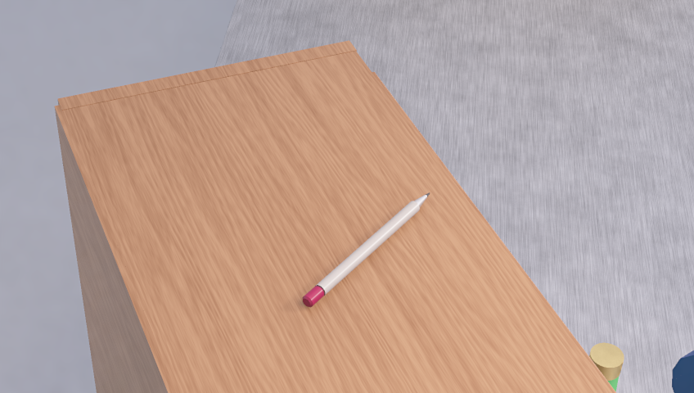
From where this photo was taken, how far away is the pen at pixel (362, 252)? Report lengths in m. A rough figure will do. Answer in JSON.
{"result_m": 0.67}

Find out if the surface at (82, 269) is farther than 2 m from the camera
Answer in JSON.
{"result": false}

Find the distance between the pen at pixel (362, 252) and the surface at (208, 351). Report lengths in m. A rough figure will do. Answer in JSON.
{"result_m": 0.11}

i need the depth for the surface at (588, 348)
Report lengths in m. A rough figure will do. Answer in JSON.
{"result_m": 1.41}

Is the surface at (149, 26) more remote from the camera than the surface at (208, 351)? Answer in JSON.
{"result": true}

